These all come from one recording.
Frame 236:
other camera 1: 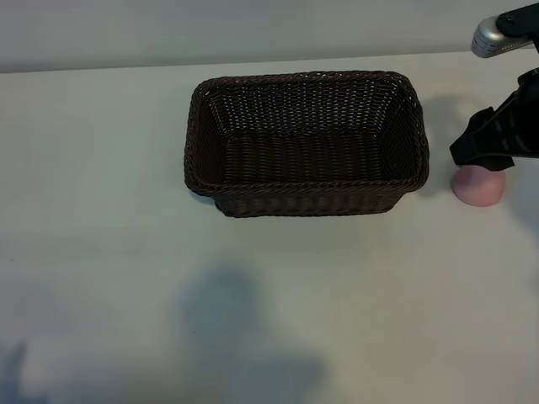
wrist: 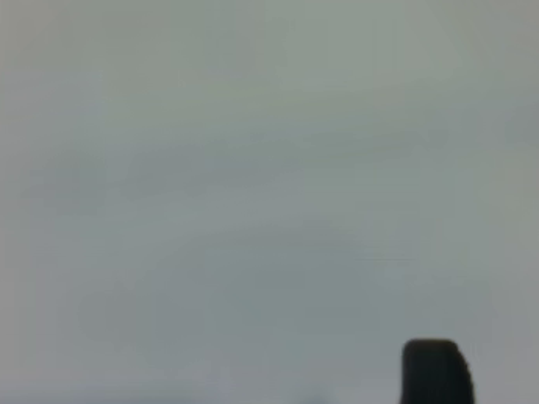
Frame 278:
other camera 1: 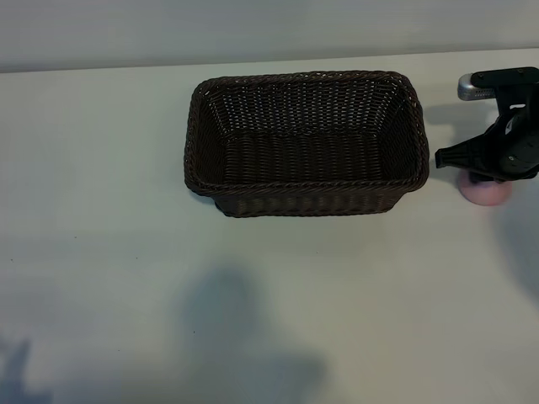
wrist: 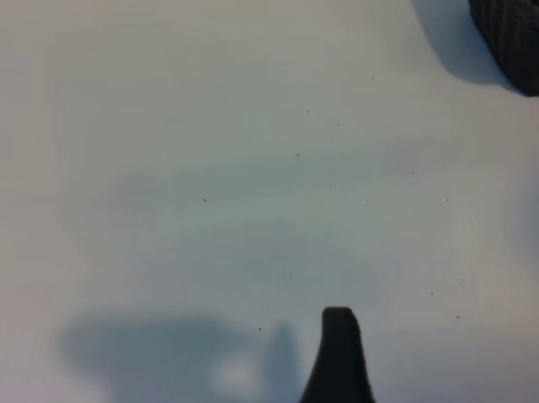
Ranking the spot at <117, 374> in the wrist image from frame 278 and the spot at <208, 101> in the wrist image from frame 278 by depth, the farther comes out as the spot at <208, 101> in the wrist image from frame 278.
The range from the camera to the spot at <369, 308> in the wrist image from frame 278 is 30.4 centimeters.
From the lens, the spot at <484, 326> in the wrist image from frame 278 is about 29.6 centimeters away.
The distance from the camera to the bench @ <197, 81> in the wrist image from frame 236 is 42.5 centimeters.
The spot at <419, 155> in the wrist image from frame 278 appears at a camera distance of 36.6 centimeters.
